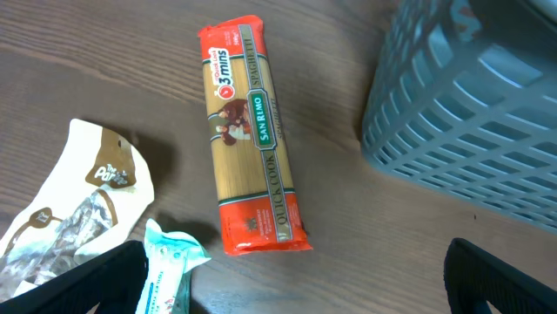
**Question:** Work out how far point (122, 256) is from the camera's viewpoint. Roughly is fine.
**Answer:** Somewhere near 85 mm.

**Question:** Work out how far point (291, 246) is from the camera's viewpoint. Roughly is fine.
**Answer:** Somewhere near 300 mm.

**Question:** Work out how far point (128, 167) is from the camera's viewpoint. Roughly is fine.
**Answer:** Somewhere near 305 mm.

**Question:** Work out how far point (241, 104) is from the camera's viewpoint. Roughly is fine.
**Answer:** Somewhere near 343 mm.

